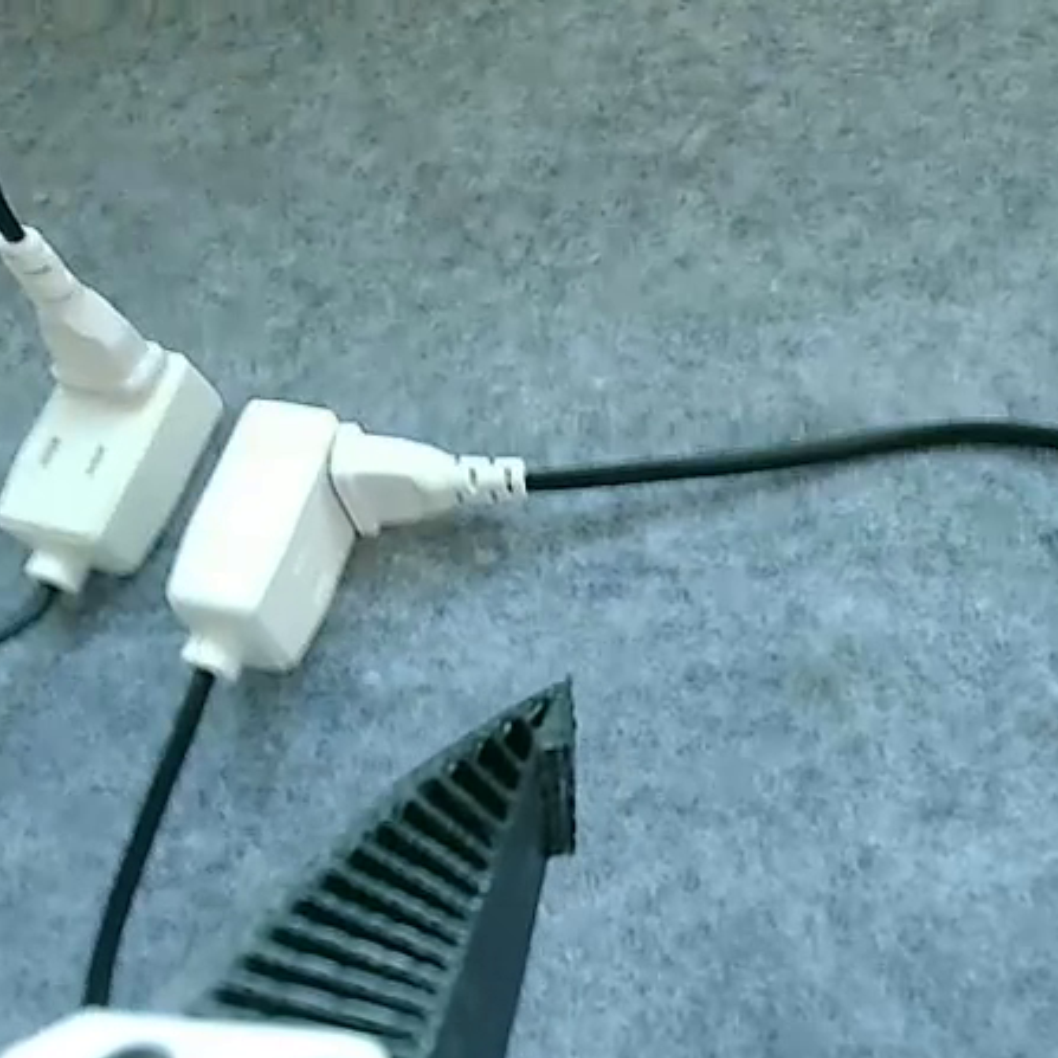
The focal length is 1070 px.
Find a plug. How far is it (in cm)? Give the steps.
Position in the image: (268, 538)
Endpoints: (215, 674), (320, 410)
Span in pixels = sqrt((320 - 215)^2 + (674 - 410)^2) = 284 px
Actual span ≈ 5.7 cm
Depth = focal length * actual span / span in pixels = 1070 * 5.7 / 284 = 21.5 cm
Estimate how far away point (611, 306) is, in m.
0.25
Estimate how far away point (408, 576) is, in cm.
23.2
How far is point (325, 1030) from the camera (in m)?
0.08
